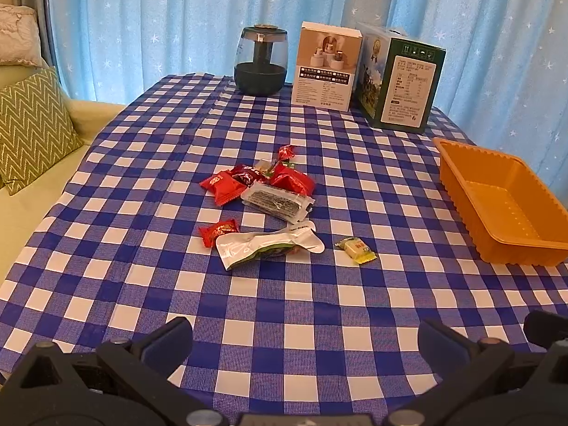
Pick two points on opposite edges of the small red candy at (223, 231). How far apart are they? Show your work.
True size ≈ 4.3 cm
Edges: (202, 238), (238, 228)
Size in pixels = √((238 - 202)² + (238 - 228)²) = 37 px
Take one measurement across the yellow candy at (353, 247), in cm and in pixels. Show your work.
True size ≈ 4.0 cm
Edges: (344, 238), (368, 261)
Size in pixels = √((368 - 344)² + (261 - 238)²) = 33 px
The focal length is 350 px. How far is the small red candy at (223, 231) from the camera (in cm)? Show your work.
Distance = focal length · true size / size in pixels = 350 · 4.3 / 37 = 40.7 cm
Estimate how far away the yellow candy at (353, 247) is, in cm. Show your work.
Distance = focal length · true size / size in pixels = 350 · 4.0 / 33 = 42.4 cm
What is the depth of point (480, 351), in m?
0.087
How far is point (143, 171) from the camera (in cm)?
46.9
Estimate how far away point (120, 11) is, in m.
0.937
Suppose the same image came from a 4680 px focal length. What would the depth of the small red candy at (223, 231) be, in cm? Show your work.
Distance = focal length · true size / size in pixels = 4680 · 4.3 / 37 = 543.9 cm
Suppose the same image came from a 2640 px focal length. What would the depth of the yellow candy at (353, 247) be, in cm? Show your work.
Distance = focal length · true size / size in pixels = 2640 · 4.0 / 33 = 320.0 cm
